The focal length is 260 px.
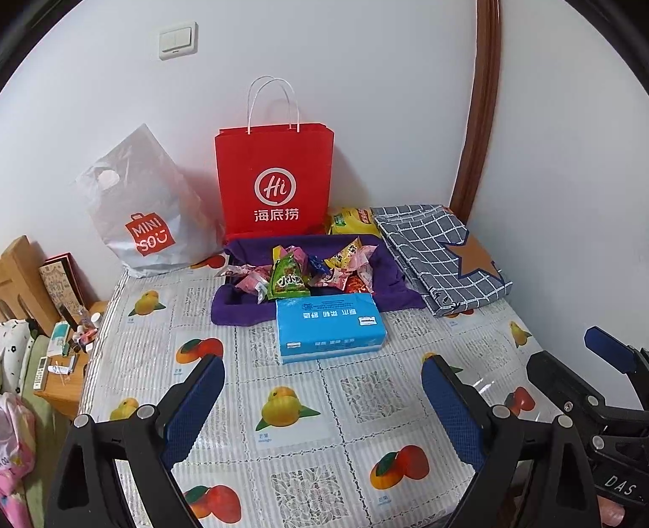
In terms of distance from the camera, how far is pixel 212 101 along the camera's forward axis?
1.464ft

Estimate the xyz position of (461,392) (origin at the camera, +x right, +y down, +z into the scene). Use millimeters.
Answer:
(50, 45, 76)

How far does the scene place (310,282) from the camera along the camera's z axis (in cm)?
48.6

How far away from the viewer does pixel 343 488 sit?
22.2cm

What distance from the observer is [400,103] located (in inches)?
21.42

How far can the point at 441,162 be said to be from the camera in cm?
68.2

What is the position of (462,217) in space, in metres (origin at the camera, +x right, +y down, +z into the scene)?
(0.457, -0.161, 0.768)

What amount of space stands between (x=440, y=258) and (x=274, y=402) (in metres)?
0.48

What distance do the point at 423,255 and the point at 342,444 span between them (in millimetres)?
436

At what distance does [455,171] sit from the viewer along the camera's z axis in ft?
2.33

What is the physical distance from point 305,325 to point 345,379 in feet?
0.33

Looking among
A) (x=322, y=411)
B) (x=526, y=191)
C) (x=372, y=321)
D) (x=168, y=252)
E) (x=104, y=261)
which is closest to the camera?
(x=322, y=411)

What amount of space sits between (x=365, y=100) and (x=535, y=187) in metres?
0.47

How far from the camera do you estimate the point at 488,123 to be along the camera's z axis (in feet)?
1.86

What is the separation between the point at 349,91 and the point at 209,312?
1.836 ft

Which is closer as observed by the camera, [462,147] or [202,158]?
[202,158]

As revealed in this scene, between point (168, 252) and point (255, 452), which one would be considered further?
point (168, 252)

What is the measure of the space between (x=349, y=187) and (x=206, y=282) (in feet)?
1.40

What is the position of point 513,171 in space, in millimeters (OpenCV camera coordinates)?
(513, -265, 542)

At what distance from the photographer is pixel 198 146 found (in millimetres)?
501

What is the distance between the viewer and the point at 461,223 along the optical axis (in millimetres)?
644

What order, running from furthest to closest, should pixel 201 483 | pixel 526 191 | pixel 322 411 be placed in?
pixel 526 191, pixel 322 411, pixel 201 483

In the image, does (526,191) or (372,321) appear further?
(526,191)
